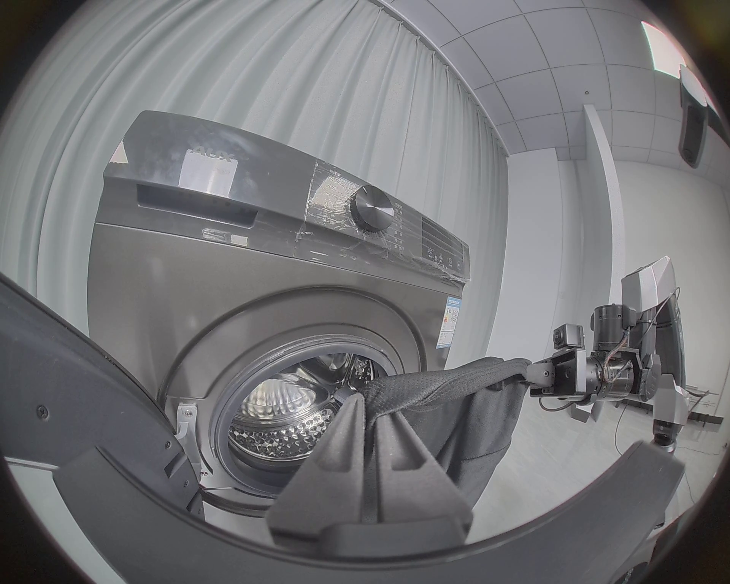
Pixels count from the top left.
1. How far is the point at x=335, y=343 from me, looking through this camera?
10.0 in.
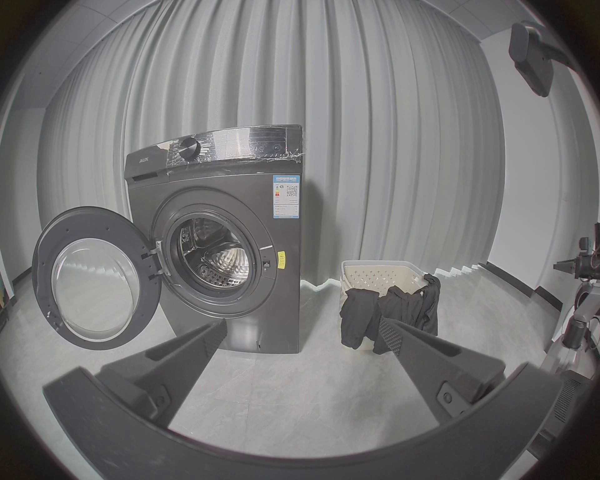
2. How far is the point at x=387, y=195 from me, looking through this camera?
36.8 in.
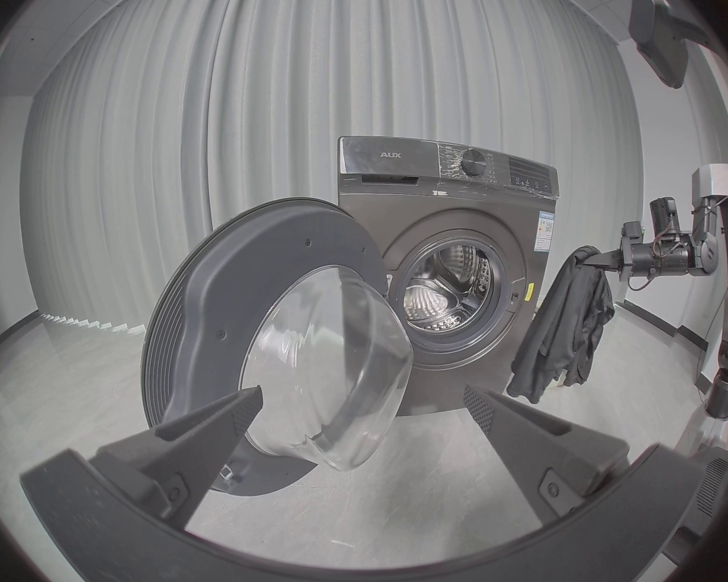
3. How far is the point at x=321, y=368 from me, looking through this camera?
8.6 in.
